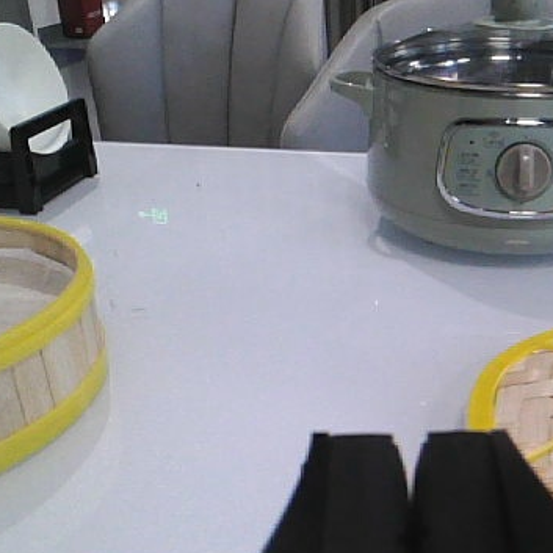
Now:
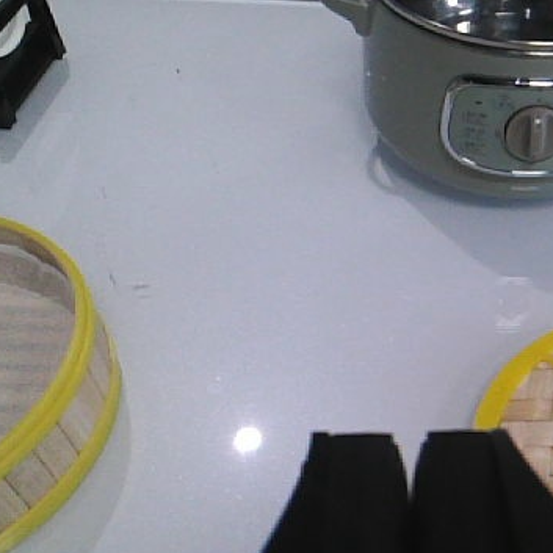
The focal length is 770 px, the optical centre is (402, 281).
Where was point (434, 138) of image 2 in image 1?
[432, 187]
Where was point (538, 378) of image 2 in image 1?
[535, 358]
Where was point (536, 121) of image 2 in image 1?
[524, 157]
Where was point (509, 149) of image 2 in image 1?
[501, 187]
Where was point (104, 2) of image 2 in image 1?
[138, 150]
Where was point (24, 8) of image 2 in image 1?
[68, 123]
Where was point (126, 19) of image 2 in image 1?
[156, 159]
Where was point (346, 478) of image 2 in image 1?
on the gripper
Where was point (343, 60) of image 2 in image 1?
[349, 183]
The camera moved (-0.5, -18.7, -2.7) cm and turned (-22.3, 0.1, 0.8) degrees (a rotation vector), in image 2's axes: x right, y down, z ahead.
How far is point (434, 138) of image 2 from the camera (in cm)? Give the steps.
In image 1: (432, 187)
Lens distortion: small
Without the rotation = (432, 187) rotated by (22.3, -0.1, -0.8) degrees = (431, -151)
Disparity in y = -151 - 138 = -289 px
Pixels from centre = -151 - 281 = -432 px
Depth = (focal length * move down - pixels from centre * move ahead) / disparity = (770 * (-18.7) - (-432) * (-2.7)) / (-289) = (-14399 - 1166.4) / (-289) = -15565.4 / (-289) = 53.9 cm
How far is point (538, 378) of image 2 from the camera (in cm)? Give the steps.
In image 1: (535, 358)
Lens distortion: small
Without the rotation = (535, 358) rotated by (22.3, -0.1, -0.8) degrees = (538, 50)
Disparity in y = 50 - 378 = -328 px
Pixels from centre = 50 - 281 = -231 px
Depth = (focal length * move down - pixels from centre * move ahead) / disparity = (770 * (-18.7) - (-231) * (-2.7)) / (-328) = (-14399 - 623.7) / (-328) = -15022.7 / (-328) = 45.8 cm
